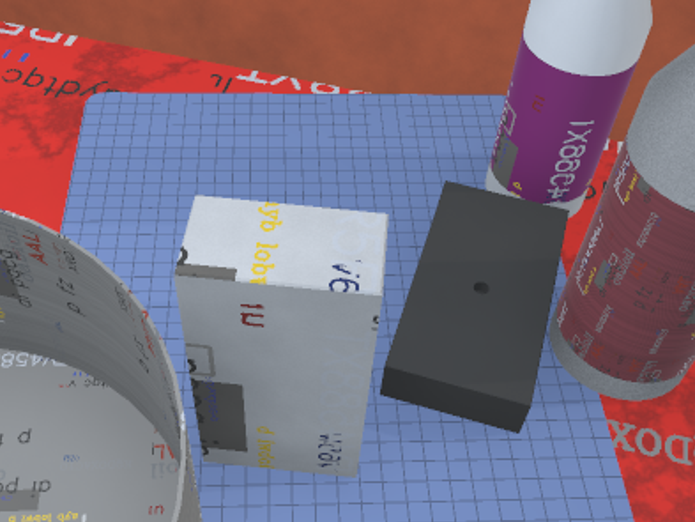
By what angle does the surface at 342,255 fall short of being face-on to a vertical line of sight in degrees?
Approx. 0°.

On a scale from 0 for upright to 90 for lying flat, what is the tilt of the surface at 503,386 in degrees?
Approx. 89°.

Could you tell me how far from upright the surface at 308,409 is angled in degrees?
Approx. 0°.

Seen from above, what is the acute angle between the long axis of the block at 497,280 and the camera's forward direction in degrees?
Approx. 13°.

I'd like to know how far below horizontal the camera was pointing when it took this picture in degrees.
Approx. 48°.

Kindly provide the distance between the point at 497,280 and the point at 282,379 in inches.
Approx. 6 inches.

